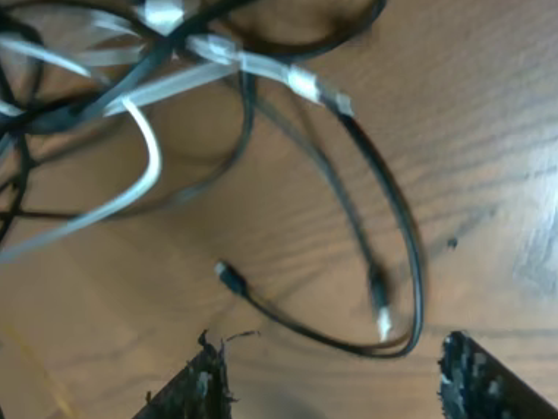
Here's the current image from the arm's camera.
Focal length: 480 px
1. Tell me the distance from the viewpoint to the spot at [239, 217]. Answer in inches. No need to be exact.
~13 inches
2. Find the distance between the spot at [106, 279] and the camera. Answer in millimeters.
~497 millimeters
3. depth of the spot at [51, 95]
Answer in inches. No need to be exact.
~16 inches
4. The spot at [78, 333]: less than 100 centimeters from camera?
Yes
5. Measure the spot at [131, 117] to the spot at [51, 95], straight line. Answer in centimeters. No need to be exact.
~10 centimeters
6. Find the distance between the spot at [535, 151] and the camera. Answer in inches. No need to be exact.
~8 inches
